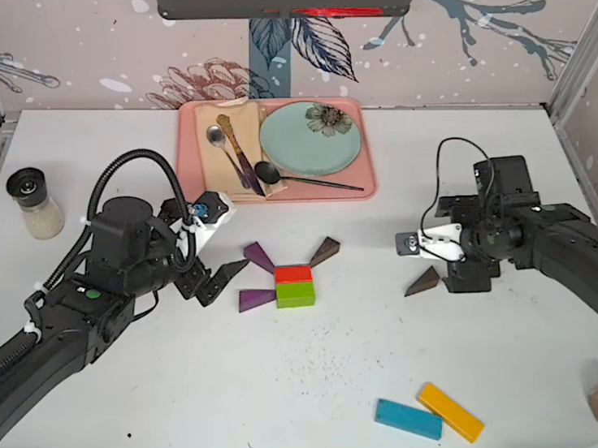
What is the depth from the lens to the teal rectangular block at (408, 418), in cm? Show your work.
Physical size: about 9.0 cm
Edge pixels: (375, 408), (440, 427)
Size in the image = sqrt((440 - 375)^2 + (427 - 408)^2) = 68 px
Focal length: about 590 px
Depth = focal length * physical size / size in the image = 590 * 9.0 / 68 = 78.1 cm
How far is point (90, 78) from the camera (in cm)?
121.7
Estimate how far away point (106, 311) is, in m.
0.61
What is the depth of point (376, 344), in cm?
91.2
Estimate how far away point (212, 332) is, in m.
0.92
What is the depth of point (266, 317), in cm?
94.4
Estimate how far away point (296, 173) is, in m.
1.11
